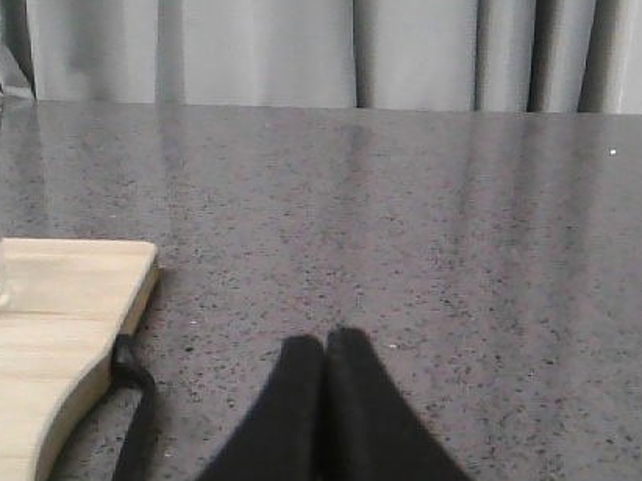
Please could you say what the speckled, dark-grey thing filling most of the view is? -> A worktop
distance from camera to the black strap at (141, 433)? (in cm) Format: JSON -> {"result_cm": 26.8}
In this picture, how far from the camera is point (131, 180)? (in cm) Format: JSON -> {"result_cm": 51.0}
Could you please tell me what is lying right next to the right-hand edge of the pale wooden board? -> A black, strap-like thing
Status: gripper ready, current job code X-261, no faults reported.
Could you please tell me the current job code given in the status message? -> The current job code is X-261.
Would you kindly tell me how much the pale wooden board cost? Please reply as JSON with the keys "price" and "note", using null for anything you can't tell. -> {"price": null, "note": "The photo doesn't show what the board cost, so I can't tell."}
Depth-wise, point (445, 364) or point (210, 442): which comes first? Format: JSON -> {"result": "point (210, 442)"}
